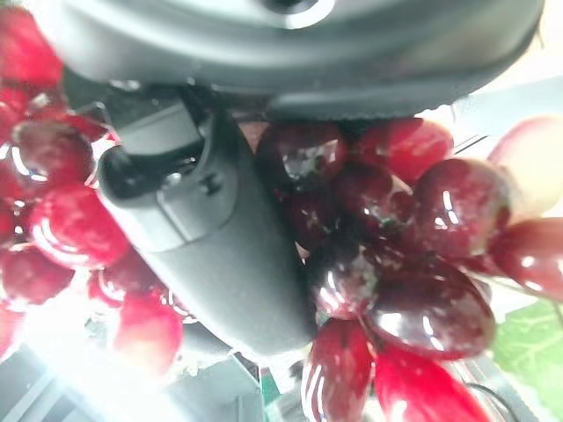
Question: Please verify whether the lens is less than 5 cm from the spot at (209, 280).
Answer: No.

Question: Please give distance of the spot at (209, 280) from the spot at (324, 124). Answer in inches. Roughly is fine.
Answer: 2 in.

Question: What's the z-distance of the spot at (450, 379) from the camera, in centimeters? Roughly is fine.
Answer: 7 cm.

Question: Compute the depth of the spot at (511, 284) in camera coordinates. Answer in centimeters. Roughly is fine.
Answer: 7 cm.

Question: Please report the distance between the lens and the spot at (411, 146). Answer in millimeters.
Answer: 76 mm.

